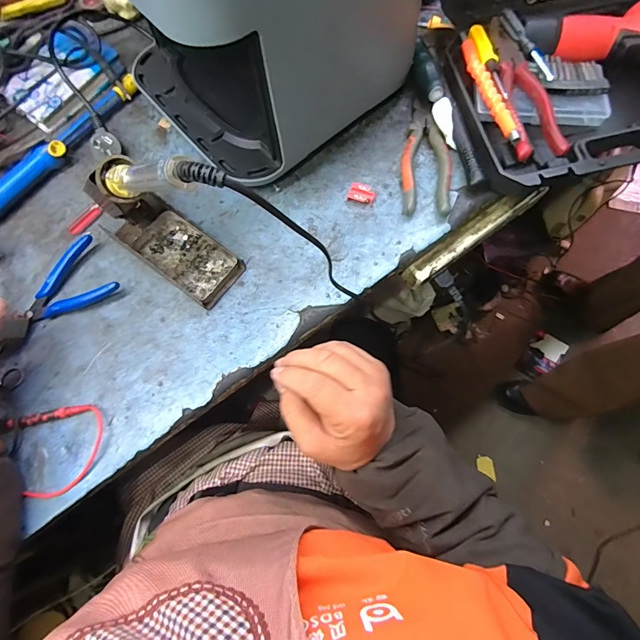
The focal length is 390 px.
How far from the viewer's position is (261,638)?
0.21m

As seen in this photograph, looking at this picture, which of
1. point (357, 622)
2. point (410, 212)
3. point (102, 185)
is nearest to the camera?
point (357, 622)

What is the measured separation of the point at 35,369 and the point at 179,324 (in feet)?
0.55

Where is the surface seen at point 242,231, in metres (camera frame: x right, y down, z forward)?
(-0.094, -0.107, 0.468)

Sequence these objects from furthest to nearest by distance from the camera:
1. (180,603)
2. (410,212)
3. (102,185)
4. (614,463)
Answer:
(614,463), (410,212), (102,185), (180,603)

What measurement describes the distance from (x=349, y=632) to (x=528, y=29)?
2.061ft

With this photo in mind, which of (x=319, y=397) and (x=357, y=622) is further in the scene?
(x=319, y=397)

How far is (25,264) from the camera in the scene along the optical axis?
47.9 cm

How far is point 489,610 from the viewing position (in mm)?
212

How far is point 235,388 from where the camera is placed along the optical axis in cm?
42.2

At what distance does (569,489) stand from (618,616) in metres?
0.98

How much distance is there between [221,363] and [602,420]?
1170 millimetres

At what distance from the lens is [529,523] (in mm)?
1072

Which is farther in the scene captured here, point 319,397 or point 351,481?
point 351,481

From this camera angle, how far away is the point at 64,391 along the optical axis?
16.50 inches

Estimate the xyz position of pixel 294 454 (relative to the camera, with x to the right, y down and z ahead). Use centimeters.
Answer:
(-3.3, 17.1, 49.0)

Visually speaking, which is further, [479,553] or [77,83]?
[77,83]

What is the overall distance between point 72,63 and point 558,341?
1.37 metres

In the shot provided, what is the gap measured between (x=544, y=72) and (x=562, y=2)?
0.426 ft

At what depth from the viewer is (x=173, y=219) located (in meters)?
0.46

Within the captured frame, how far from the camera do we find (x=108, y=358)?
43.0cm

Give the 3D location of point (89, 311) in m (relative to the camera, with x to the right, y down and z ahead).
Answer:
(-0.265, -0.010, 0.445)

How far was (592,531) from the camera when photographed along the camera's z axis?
1.08 m
